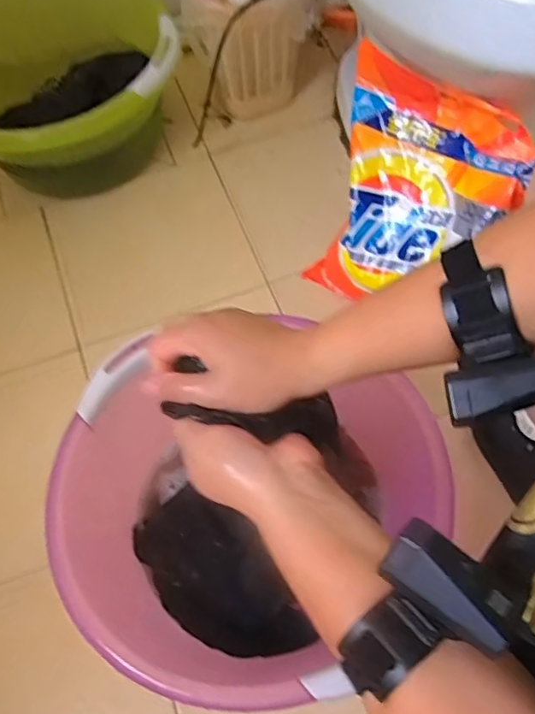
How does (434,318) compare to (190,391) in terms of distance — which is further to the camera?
(190,391)

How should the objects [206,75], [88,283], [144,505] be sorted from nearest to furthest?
[144,505], [88,283], [206,75]

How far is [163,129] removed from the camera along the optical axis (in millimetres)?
1078

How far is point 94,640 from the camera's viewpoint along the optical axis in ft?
1.556

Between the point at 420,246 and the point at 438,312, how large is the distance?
445mm

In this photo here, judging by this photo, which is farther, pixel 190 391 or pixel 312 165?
pixel 312 165

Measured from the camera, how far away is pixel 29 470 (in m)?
0.749

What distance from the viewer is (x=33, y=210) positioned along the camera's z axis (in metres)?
1.009

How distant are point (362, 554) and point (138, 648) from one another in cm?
28.4

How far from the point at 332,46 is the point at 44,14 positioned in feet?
1.817

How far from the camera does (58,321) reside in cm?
92.0

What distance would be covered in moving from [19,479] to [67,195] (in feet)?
1.728

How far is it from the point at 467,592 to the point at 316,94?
1.032 metres

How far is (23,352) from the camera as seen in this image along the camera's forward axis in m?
0.901

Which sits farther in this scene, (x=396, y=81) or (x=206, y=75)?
(x=206, y=75)

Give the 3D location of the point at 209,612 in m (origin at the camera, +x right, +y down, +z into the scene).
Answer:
(-0.062, 0.279, 0.577)

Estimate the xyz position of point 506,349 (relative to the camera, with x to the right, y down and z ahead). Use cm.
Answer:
(13.8, -0.3, 31.6)

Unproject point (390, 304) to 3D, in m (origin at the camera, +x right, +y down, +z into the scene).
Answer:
(0.076, -0.030, 0.343)

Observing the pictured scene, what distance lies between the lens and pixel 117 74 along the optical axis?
101.9 cm

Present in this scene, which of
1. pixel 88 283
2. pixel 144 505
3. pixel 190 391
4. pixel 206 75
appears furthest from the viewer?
pixel 206 75

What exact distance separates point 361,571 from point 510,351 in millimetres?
151

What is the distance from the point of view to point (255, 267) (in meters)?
0.928

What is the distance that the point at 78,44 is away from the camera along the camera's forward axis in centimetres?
110.5
